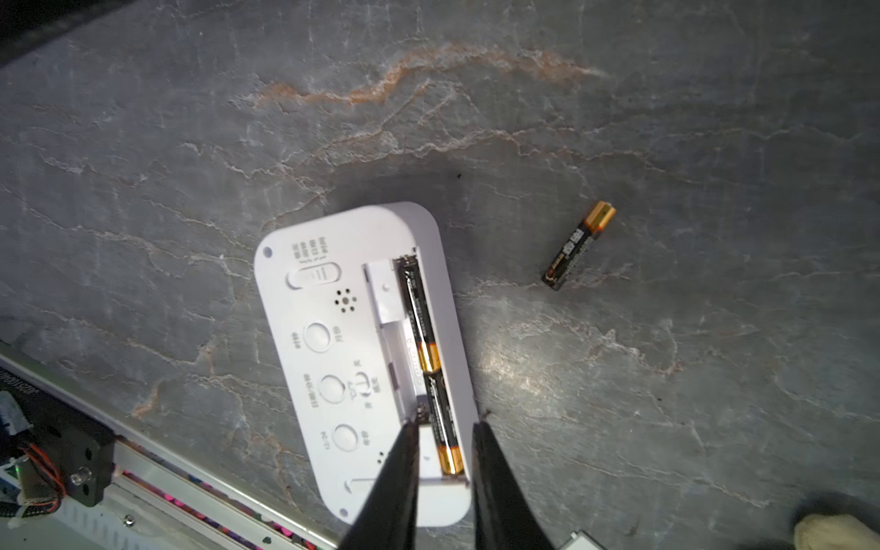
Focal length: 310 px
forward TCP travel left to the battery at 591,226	0.071 m
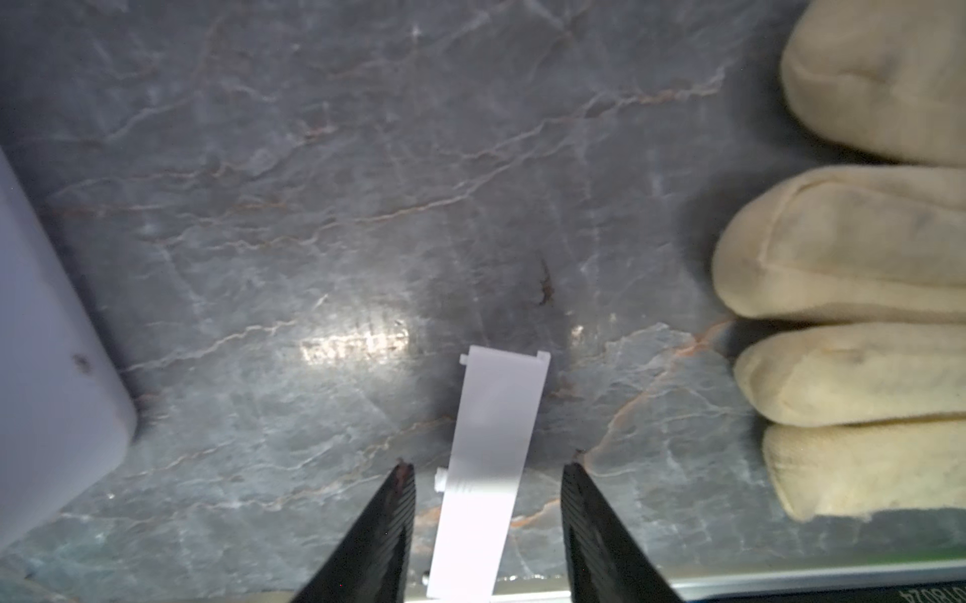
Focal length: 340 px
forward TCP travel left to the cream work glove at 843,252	0.013 m
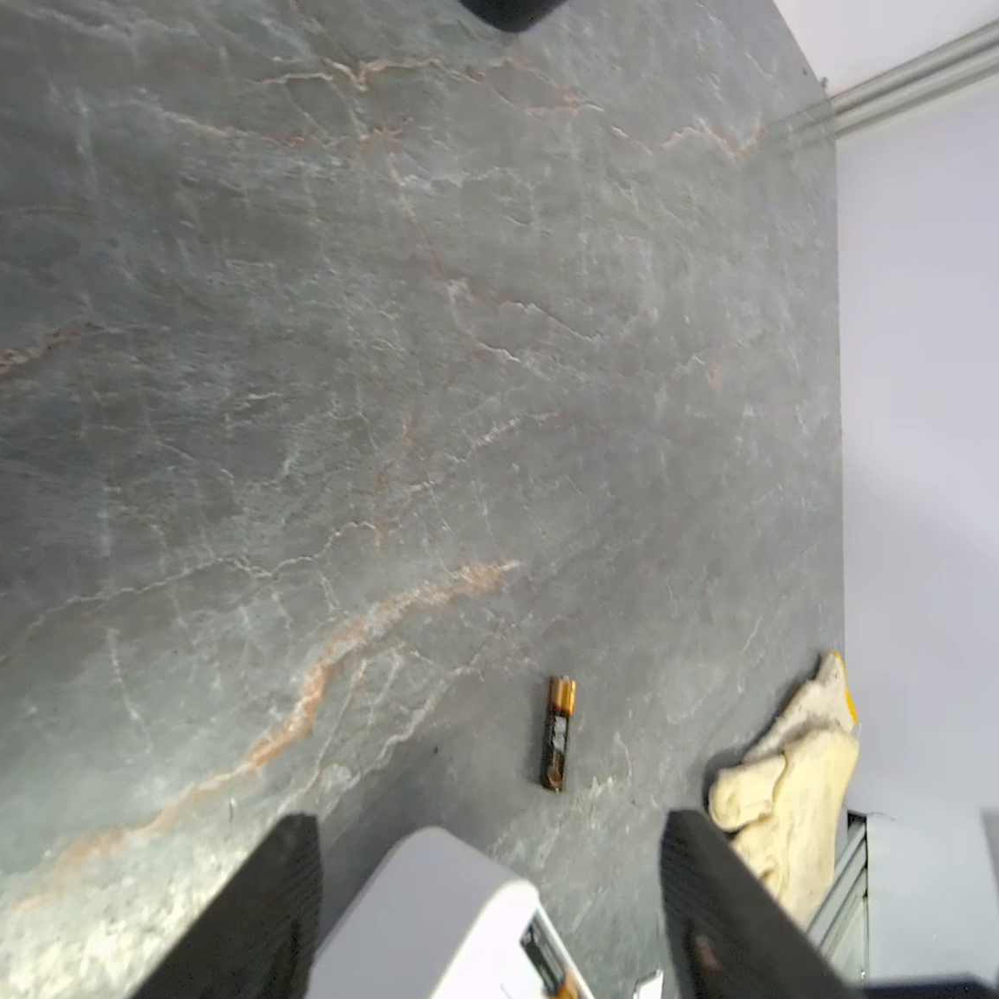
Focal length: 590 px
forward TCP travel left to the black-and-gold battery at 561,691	0.128 m
